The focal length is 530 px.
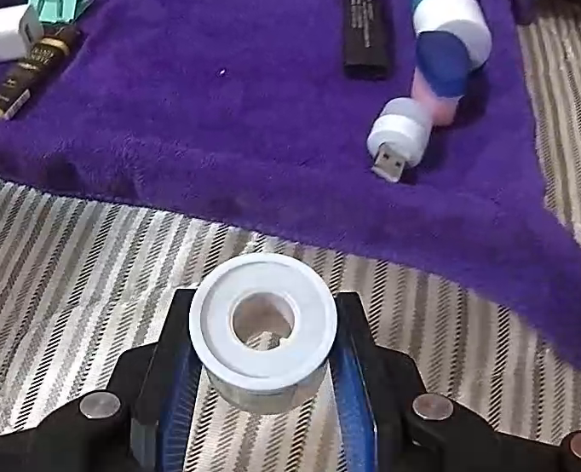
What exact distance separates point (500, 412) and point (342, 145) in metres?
0.127

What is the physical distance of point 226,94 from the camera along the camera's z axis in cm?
24.2

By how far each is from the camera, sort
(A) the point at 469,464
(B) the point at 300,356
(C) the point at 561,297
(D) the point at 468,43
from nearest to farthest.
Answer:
1. (A) the point at 469,464
2. (B) the point at 300,356
3. (C) the point at 561,297
4. (D) the point at 468,43

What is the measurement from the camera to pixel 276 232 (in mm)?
198

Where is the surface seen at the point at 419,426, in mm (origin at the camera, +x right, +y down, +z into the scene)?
(21, 31, 78)

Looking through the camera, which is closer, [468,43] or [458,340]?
[458,340]

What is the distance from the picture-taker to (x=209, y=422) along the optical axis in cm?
16.6

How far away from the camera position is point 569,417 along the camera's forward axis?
16.0 centimetres

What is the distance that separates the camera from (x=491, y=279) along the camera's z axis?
7.03 inches

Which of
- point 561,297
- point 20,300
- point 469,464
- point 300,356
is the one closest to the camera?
point 469,464

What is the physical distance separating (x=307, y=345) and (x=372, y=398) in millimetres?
21

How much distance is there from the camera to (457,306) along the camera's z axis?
7.27 inches

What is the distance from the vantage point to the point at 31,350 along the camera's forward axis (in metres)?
0.178

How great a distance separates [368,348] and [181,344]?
36 millimetres

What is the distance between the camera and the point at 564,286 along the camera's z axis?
0.161m

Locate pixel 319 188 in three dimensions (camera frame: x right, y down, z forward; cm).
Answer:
(0.9, -1.5, 17.2)

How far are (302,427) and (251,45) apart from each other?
190 mm

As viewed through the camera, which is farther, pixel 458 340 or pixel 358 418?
pixel 458 340

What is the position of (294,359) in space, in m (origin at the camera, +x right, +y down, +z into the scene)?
(0.001, 0.024, 0.101)

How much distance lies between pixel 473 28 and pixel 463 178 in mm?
76

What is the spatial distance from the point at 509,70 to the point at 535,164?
56 millimetres

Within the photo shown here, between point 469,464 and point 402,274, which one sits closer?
point 469,464

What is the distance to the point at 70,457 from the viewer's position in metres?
0.067
